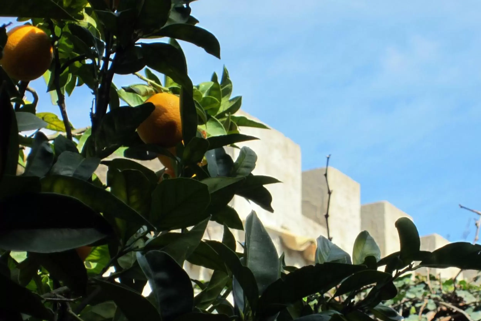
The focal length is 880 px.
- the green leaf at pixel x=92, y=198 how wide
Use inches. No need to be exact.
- 2 inches
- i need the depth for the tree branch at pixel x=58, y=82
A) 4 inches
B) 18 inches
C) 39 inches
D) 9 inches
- C
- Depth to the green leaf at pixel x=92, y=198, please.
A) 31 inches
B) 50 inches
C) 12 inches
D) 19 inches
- A
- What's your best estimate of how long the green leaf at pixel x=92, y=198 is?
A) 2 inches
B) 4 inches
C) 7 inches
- B
